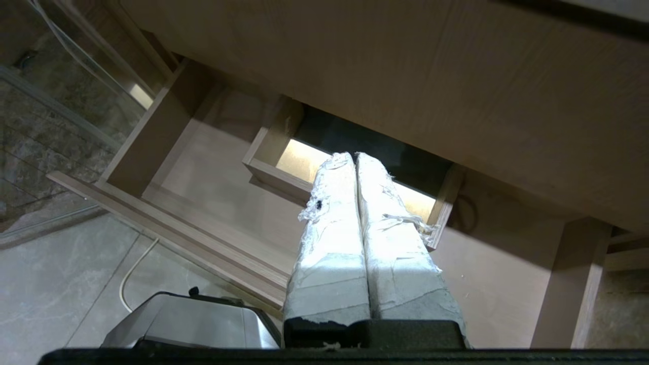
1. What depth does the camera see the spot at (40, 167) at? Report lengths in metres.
The depth is 1.066 m.
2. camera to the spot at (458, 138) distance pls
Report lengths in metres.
Approximately 0.509 m.
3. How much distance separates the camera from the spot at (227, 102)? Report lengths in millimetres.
826 mm from the camera.
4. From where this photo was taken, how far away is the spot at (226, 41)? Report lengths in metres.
Somewhere near 0.562 m.
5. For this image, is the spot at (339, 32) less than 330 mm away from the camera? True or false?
false
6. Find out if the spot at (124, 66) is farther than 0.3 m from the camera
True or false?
true
